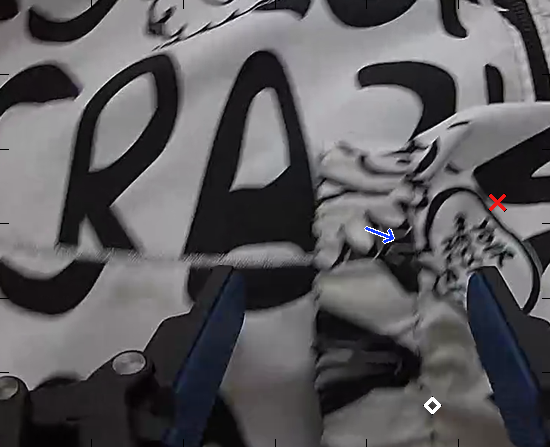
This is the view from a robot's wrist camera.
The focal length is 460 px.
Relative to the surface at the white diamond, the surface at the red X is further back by 2.7 cm.
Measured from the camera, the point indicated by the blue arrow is 14.2 cm away.
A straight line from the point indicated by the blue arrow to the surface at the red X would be 4.3 cm long.
